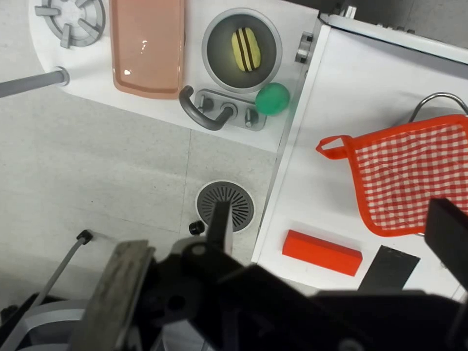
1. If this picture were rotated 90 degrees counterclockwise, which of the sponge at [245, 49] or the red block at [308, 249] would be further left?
The sponge
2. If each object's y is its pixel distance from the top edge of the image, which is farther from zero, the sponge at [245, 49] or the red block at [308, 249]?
The red block
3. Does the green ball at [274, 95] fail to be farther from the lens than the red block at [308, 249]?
No
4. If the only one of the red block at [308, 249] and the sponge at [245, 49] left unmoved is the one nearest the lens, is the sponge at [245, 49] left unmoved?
No
